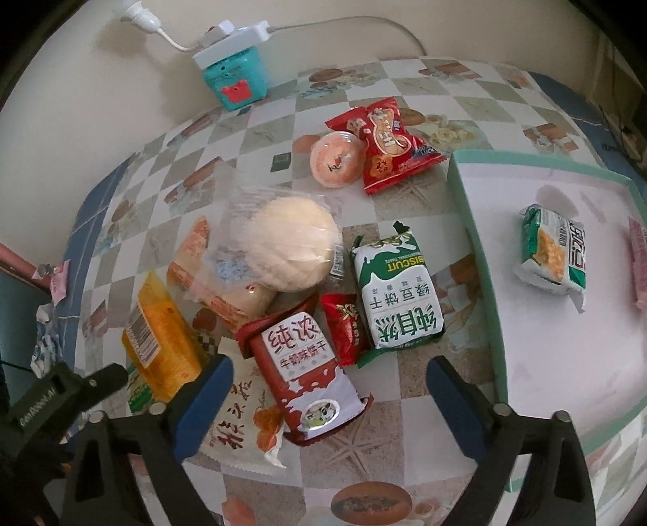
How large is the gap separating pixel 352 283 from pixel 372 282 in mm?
27

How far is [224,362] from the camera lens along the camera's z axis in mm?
92

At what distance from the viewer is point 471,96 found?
8.18 inches

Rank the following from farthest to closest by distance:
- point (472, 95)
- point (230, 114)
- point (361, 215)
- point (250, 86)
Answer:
point (230, 114) → point (250, 86) → point (472, 95) → point (361, 215)

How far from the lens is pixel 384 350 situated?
0.133 metres

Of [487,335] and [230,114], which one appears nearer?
[487,335]

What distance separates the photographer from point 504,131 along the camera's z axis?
180 millimetres

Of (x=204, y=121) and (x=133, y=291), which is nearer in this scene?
(x=133, y=291)

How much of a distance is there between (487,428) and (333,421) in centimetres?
7.7

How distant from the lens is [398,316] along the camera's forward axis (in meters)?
0.127

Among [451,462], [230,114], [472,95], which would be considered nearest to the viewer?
[451,462]

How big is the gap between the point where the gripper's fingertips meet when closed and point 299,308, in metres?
0.032

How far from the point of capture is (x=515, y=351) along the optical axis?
4.84 inches

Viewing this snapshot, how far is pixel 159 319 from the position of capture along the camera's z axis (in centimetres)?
14.1

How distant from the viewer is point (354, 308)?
0.140m

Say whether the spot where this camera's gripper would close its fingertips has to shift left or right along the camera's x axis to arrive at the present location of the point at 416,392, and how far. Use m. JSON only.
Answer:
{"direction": "right", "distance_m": 0.053}

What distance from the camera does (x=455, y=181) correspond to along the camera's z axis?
0.151 m

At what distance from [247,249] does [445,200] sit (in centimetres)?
14.9

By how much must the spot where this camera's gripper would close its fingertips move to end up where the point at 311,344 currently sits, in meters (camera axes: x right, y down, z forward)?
(-0.010, -0.005, 0.002)

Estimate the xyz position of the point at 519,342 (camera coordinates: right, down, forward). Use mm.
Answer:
(125, 37, 124)

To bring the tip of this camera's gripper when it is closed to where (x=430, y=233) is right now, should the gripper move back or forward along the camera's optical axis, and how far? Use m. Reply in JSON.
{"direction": "forward", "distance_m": 0.035}

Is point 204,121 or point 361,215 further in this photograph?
point 204,121

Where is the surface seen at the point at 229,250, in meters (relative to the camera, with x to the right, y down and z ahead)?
(-0.066, -0.023, 0.157)

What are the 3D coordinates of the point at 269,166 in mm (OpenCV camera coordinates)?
(-58, -118, 224)

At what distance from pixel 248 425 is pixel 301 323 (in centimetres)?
7.4

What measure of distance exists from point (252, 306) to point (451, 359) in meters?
0.131

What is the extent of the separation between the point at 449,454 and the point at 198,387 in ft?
0.478
